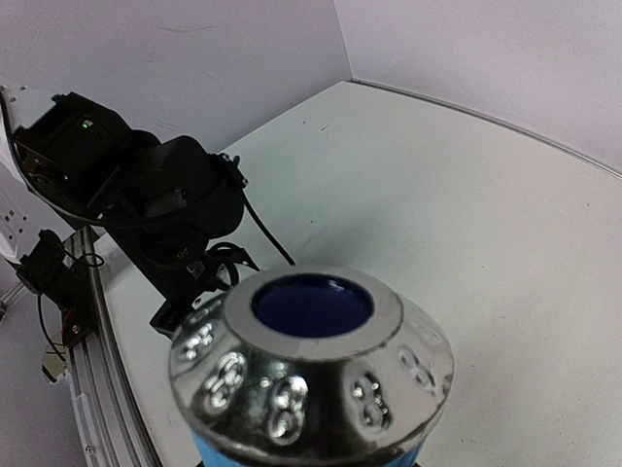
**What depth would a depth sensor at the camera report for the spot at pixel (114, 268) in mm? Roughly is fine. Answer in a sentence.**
From where the picture was taken, the spot at pixel (114, 268) is about 536 millimeters away.

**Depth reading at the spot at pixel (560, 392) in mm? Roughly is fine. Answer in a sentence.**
From where the picture was taken, the spot at pixel (560, 392) is about 223 millimeters away.

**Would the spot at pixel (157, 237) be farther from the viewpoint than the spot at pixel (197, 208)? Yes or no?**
yes

